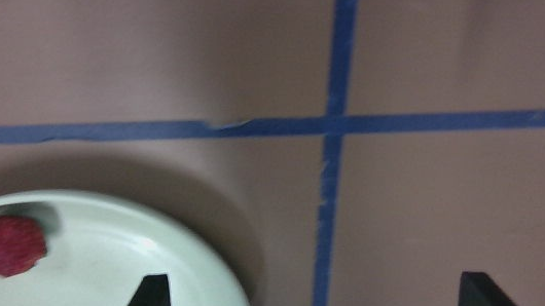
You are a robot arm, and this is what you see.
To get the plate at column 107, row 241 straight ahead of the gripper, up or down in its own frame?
It's down in the gripper's frame.
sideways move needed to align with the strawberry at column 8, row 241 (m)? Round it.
0.15m left, more or less.
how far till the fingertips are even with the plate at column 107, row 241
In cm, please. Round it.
9cm from the fingertips.
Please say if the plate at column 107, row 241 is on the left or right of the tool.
From what I can see, left.
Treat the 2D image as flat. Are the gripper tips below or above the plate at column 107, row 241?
In the 2D image, the gripper tips are below the plate at column 107, row 241.
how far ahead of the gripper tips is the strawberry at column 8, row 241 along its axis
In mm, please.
Close to 72mm.
